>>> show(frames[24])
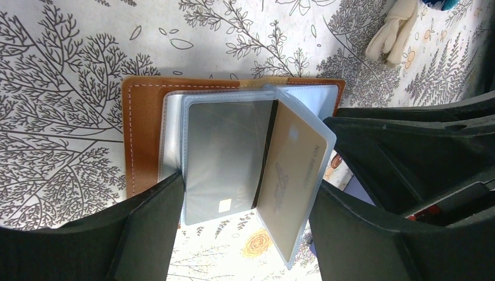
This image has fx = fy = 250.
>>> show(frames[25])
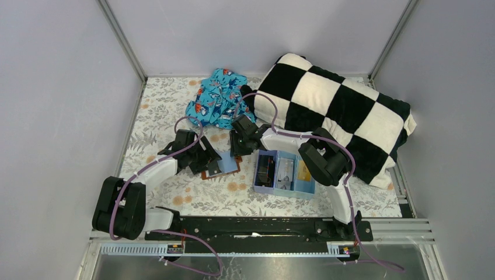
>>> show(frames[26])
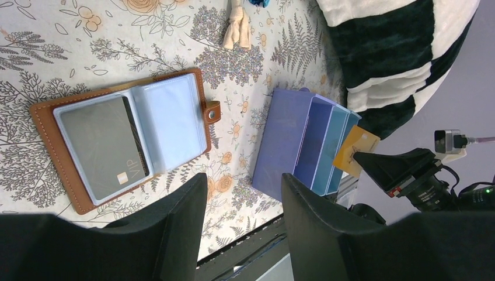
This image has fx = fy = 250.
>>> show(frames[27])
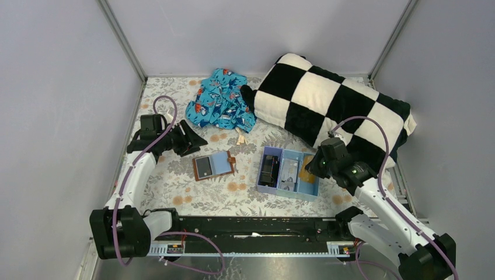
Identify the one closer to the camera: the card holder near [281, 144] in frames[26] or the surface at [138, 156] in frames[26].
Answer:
The surface at [138, 156] in frames[26].
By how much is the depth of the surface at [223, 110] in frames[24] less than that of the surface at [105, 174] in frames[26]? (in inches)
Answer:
3.5 inches.
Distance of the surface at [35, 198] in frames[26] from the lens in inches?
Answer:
7.9 inches.
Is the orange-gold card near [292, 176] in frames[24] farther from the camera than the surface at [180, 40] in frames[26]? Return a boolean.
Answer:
False
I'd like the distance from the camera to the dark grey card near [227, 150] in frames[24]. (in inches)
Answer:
6.1 inches.
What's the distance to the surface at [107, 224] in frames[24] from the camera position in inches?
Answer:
2.8 inches.
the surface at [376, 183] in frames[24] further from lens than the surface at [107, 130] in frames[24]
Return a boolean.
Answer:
True
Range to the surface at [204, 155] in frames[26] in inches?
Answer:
12.9 inches.
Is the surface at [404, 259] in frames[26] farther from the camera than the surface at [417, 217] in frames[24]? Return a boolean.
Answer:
False
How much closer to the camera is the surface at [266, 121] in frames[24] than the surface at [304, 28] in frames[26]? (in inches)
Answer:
10.4 inches.
